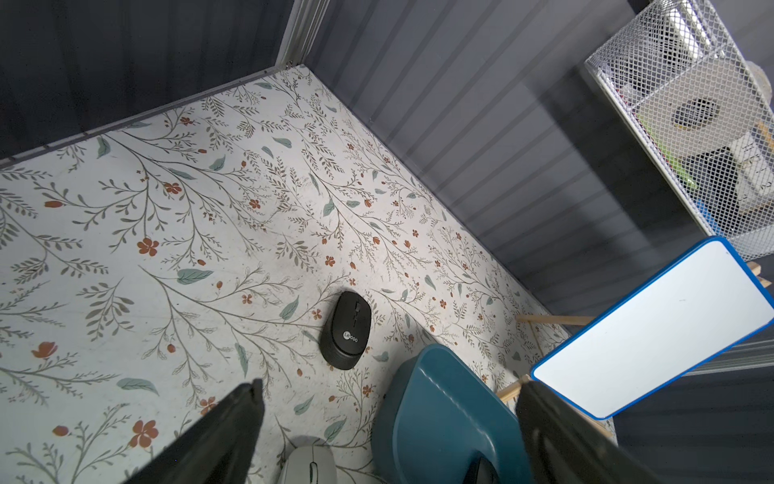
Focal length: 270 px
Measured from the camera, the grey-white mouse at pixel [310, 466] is 10.4 inches away.
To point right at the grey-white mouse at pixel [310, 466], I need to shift 2.9 inches left and 8.4 inches down.
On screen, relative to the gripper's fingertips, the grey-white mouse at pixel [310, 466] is lower.
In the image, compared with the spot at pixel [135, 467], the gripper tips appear higher.
